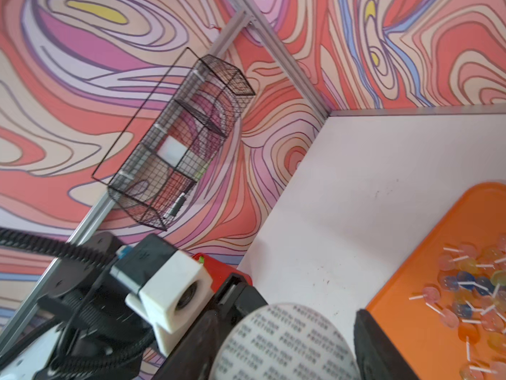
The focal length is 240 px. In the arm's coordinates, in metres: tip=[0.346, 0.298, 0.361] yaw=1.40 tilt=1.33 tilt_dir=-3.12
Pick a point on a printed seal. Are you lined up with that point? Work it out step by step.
Printed seal: pixel (285, 352)
Where the gripper would land if lowered straight down: (290, 324)
Gap right in the picture ~ 0.009 m, after correcting for the viewing angle (in raw pixels, the point is left of the landing spot)
Gap up in the picture ~ -0.013 m
Picture right, in the arm's axes = (cos(yaw), sin(yaw)) = (cos(1.40), sin(1.40)) = (0.170, 0.985)
Picture up, in the arm's axes = (-sin(yaw), cos(yaw)) = (-0.985, 0.170)
Move = gap right * picture right + gap up * picture up = 0.009 * (0.170, 0.985) + (-0.013) * (-0.985, 0.170) = (0.014, 0.007) m
New position = tip + move = (0.346, 0.298) + (0.014, 0.007) = (0.360, 0.305) m
Length of the move = sqrt(0.014**2 + 0.007**2) = 0.016 m
Lined up (within 0.02 m)? 0.016 < 0.02, so yes
